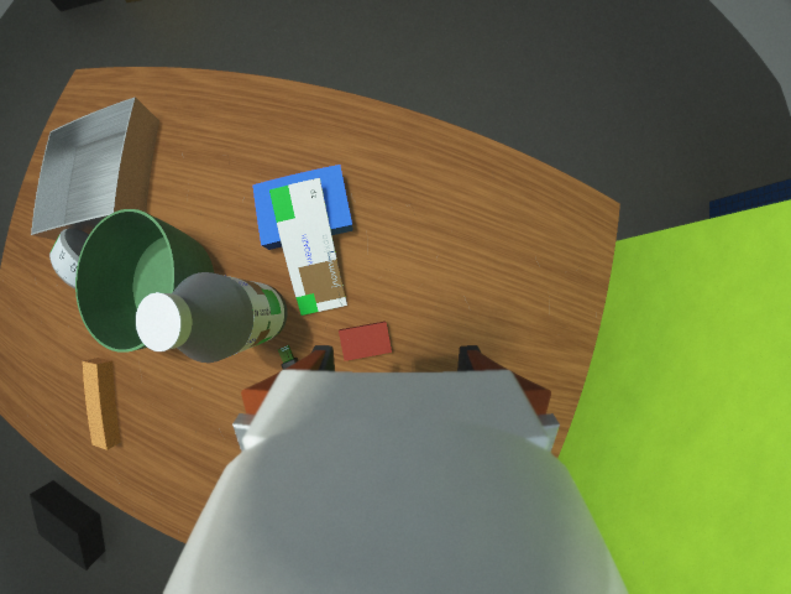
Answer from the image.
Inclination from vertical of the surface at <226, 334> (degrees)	25
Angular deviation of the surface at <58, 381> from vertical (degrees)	90
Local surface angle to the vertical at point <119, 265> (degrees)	4
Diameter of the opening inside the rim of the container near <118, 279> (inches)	4.8
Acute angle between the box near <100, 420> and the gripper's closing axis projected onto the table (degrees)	87
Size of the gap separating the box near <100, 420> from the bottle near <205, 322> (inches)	7.4
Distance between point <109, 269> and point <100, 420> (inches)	7.2
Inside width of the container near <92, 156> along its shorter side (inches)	5.5
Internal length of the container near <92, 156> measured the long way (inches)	6.3
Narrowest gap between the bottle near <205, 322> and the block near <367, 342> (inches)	2.2
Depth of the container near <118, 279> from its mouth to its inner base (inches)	3.7
